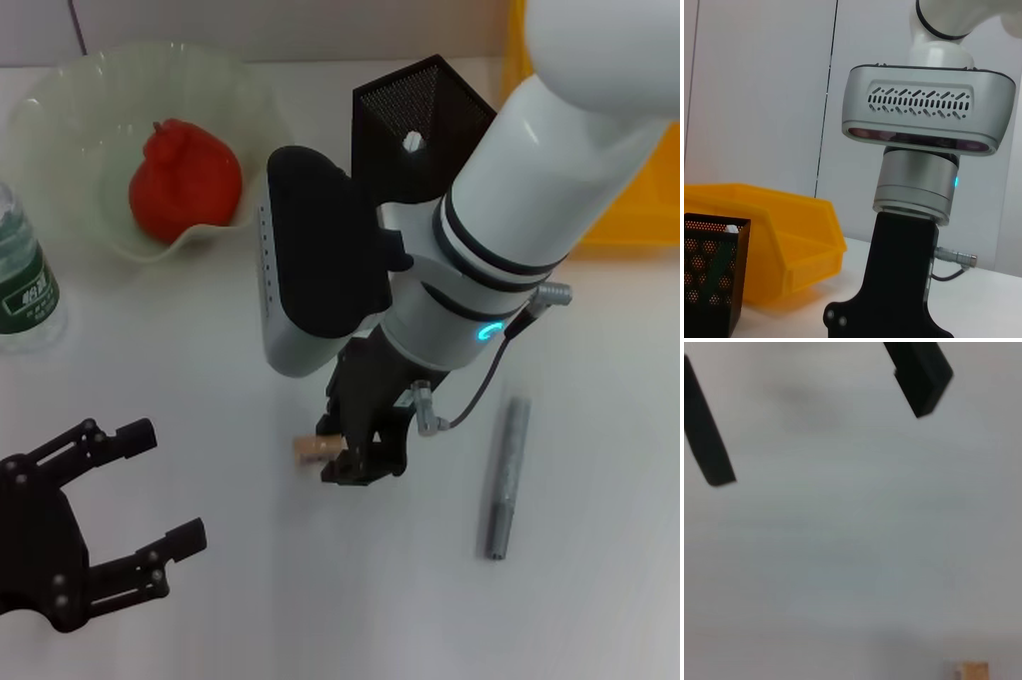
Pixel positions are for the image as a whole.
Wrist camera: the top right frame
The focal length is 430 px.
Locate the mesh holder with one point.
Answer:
(701, 286)

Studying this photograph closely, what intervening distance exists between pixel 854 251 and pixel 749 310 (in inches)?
14.16

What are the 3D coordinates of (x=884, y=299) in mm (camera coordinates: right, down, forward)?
(23, 96, 317)

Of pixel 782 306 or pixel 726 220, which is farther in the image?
pixel 782 306

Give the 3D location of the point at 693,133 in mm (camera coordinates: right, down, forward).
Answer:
(-237, -52, 629)

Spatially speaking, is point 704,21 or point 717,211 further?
point 704,21

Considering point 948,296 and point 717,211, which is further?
point 948,296

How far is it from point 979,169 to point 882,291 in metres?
0.596

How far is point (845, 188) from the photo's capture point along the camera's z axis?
96.2cm

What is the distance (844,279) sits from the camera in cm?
65.5

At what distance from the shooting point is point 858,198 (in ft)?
3.121

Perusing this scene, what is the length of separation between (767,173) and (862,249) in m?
0.242

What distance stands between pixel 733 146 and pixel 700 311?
360mm

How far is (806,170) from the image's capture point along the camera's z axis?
947 mm

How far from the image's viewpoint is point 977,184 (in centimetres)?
86.3

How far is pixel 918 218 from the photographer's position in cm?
31.9

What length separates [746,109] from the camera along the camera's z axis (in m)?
0.733

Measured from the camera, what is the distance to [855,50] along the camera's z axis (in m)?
0.944
